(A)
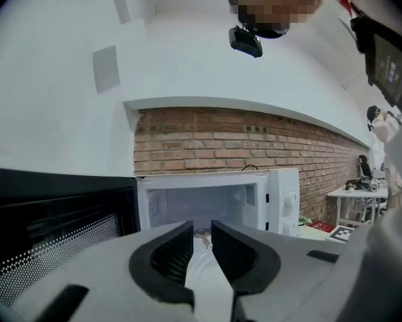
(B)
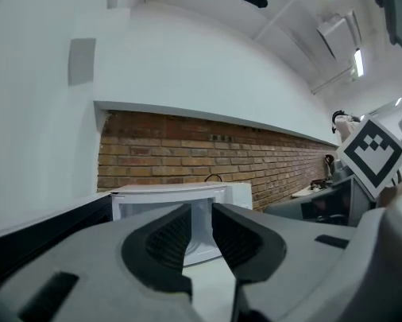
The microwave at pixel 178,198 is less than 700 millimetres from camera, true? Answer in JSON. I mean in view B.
{"estimate": true}
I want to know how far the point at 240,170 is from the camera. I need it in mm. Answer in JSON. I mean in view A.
{"estimate_mm": 654}
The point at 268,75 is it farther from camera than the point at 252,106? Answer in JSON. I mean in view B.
{"estimate": true}
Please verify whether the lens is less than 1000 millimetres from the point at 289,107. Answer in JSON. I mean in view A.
{"estimate": true}
